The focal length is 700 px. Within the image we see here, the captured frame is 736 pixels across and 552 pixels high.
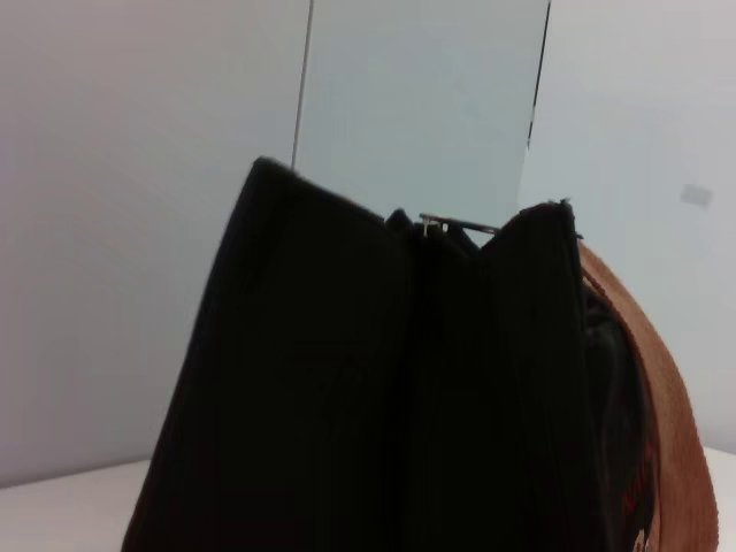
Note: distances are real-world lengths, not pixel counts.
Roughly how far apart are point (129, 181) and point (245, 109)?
0.110 metres

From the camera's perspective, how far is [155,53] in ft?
1.544

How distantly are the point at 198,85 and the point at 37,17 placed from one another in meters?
0.115

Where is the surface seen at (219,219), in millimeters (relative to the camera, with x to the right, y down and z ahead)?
(-108, -46, 539)

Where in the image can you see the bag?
[381, 391]

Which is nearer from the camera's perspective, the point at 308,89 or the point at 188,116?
the point at 188,116

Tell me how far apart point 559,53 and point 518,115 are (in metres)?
0.094

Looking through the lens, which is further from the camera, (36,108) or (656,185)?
(656,185)

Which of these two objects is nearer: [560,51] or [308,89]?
[308,89]

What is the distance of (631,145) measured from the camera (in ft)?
2.693

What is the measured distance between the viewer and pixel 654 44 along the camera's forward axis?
2.642ft

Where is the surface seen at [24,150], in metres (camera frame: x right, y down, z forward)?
(-0.201, -0.078, 0.423)

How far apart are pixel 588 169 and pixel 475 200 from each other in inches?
5.86

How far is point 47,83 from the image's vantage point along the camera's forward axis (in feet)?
1.394

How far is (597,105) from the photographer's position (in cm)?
84.3

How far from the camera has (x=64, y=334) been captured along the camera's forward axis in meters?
0.467

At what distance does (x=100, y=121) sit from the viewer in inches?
17.84

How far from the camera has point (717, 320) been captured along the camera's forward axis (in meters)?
0.769
